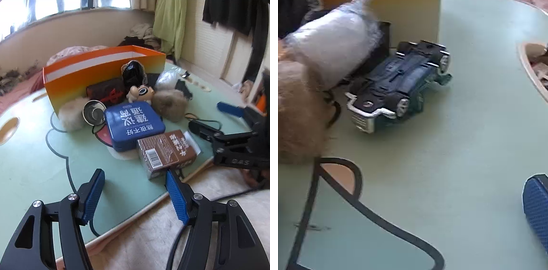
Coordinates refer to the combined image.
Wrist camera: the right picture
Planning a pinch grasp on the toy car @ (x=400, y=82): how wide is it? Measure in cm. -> 3.4
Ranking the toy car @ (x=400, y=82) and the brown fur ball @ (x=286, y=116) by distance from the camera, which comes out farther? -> toy car
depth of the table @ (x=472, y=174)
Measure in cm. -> 12.8
